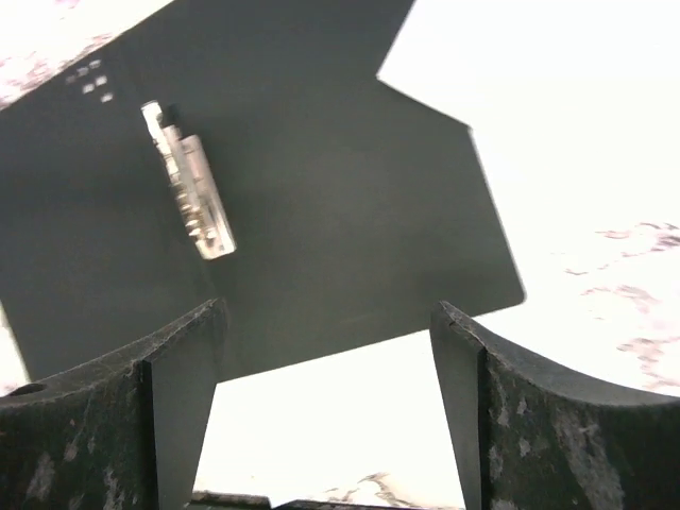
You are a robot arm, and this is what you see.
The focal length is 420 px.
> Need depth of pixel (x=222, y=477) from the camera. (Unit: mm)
378
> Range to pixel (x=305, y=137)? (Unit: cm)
31.3
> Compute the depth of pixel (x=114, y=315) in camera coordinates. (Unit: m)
0.387
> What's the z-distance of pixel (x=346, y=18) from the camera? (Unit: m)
0.294
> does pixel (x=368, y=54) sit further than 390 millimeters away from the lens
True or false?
false
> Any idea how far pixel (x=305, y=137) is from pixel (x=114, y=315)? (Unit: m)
0.247
